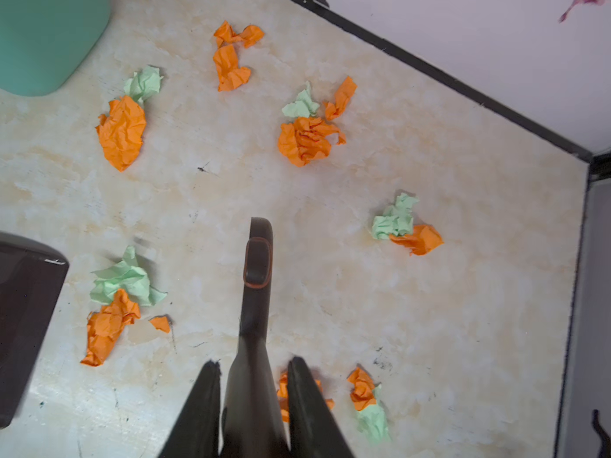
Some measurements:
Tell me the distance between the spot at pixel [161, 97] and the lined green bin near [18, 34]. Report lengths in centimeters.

15.3 centimetres

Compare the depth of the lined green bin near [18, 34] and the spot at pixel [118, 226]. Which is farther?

the spot at pixel [118, 226]

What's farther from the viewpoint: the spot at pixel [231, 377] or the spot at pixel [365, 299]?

the spot at pixel [365, 299]

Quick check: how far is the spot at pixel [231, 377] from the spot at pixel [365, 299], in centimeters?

32.7 centimetres

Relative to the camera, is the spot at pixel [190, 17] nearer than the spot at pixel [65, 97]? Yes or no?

no

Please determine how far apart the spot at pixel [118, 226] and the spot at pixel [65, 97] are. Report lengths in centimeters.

17.1 centimetres

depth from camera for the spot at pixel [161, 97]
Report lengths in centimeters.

35.6 centimetres

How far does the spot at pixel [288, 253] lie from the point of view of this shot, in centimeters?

38.7 centimetres

